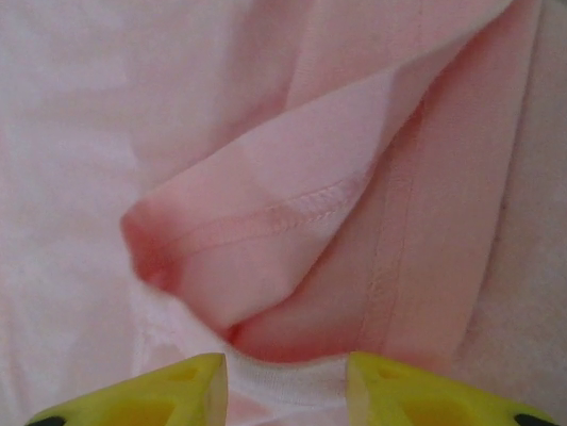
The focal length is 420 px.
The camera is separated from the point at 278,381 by 11 cm.
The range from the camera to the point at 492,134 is 8 cm.
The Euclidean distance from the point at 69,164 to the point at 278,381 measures 11 cm.
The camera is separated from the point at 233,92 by 11 cm.
